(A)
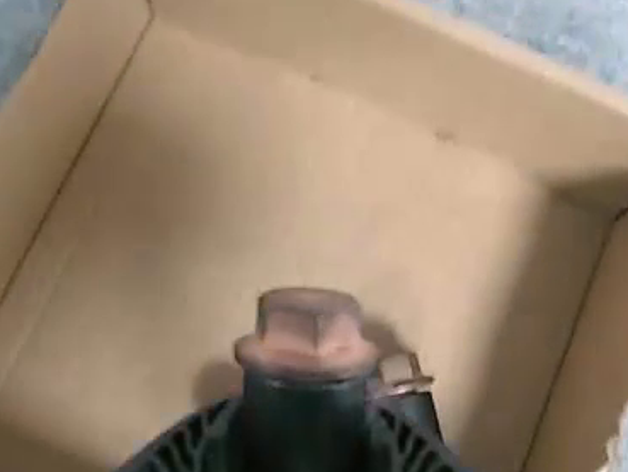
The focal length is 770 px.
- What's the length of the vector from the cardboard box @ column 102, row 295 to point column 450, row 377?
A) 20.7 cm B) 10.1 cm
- B)
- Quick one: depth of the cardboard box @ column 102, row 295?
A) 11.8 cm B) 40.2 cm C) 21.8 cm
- C)
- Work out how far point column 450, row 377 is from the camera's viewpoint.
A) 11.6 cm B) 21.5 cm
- B)
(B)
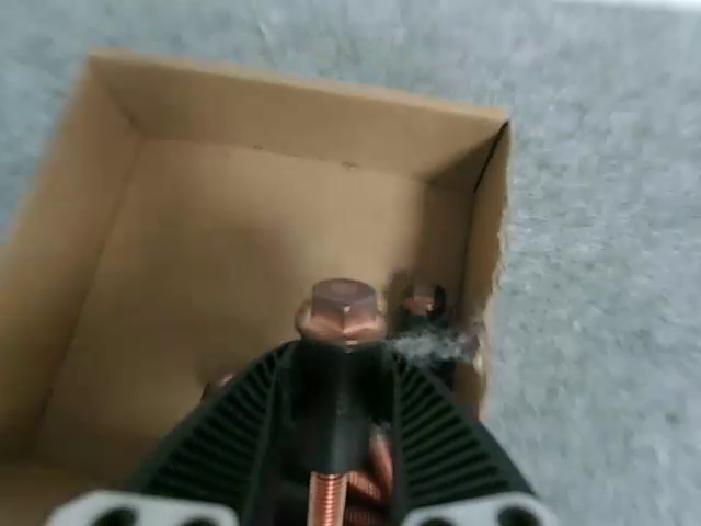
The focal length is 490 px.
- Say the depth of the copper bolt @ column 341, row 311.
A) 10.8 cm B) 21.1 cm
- A)
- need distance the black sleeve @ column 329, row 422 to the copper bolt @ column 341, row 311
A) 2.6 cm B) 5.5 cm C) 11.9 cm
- A)
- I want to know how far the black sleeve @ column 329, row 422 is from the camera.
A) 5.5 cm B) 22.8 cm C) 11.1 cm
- C)
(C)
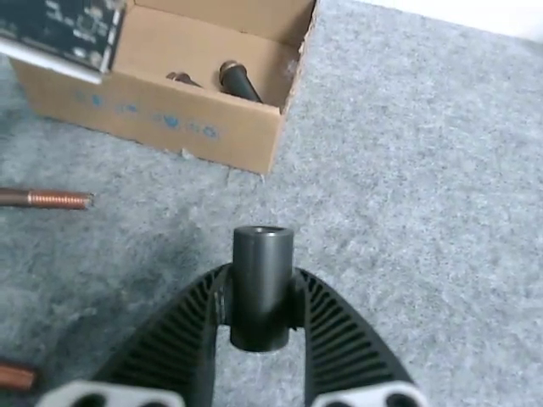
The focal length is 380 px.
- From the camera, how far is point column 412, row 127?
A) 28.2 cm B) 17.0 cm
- A)
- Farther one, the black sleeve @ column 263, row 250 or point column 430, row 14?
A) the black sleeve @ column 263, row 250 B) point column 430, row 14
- B)
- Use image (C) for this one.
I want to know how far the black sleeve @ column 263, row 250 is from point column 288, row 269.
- 1.1 cm.
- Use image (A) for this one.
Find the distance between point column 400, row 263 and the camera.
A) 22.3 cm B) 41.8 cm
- A)
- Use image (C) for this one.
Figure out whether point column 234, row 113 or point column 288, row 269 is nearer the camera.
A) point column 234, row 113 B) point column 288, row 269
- B)
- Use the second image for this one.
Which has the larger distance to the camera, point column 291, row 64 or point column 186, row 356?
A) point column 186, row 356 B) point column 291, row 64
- B)
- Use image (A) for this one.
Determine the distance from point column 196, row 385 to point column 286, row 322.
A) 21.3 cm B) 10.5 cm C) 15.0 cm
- B)
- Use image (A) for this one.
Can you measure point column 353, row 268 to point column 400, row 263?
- 1.4 cm.
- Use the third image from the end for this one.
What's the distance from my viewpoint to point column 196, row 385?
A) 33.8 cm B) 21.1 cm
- B)
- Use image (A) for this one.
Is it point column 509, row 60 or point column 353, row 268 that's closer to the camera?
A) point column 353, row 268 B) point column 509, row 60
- B)
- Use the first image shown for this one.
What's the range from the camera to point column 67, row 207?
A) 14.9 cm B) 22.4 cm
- B)
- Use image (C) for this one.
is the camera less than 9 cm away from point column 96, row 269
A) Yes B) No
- B)
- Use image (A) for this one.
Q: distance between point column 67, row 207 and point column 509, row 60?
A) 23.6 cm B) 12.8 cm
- B)
